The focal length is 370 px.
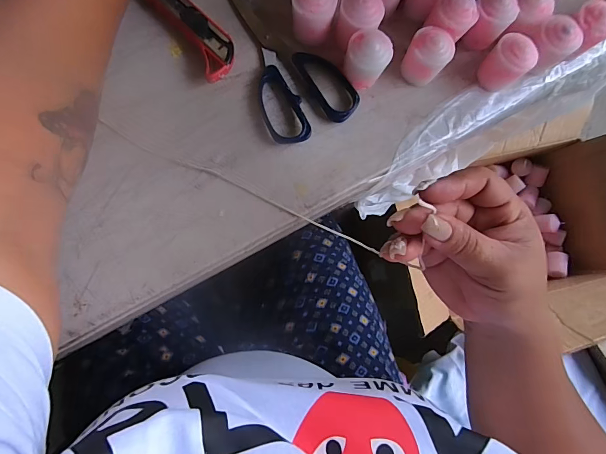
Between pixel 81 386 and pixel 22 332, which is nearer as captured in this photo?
pixel 22 332

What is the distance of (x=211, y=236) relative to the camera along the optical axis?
0.32 meters

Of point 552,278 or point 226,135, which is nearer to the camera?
point 226,135

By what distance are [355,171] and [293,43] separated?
13.6cm

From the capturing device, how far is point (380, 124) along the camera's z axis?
34.5 centimetres

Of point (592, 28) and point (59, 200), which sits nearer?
point (59, 200)

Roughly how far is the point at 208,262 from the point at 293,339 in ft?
0.55

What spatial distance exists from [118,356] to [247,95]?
1.072 ft

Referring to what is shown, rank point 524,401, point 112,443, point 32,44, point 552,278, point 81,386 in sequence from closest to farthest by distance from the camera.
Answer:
point 112,443 < point 32,44 < point 524,401 < point 81,386 < point 552,278

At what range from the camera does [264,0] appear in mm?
352

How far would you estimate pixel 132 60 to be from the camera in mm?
330

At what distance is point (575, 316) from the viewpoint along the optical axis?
1.890 ft

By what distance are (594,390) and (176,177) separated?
0.97 meters

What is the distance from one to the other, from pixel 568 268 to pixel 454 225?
717mm

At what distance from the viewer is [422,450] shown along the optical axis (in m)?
0.20

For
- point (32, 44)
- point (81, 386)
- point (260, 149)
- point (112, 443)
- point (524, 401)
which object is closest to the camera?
point (112, 443)

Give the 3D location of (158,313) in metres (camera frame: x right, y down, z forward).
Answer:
(-0.186, 0.112, 0.476)

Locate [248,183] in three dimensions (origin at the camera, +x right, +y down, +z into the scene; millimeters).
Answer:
(-48, -38, 322)

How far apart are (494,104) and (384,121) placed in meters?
0.11

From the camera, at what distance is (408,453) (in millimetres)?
203

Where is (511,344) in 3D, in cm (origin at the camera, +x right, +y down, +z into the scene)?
(13.9, 7.9, 24.5)

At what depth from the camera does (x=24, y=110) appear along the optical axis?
0.20m

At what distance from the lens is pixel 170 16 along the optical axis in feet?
1.08
